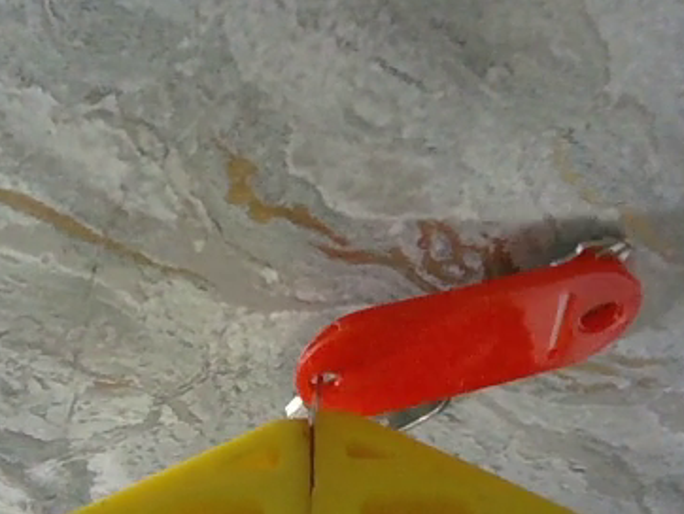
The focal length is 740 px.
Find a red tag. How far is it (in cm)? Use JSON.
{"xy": [416, 352], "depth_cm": 10.2}
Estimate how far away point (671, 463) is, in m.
0.130
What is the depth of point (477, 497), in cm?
7.0
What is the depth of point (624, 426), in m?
0.122
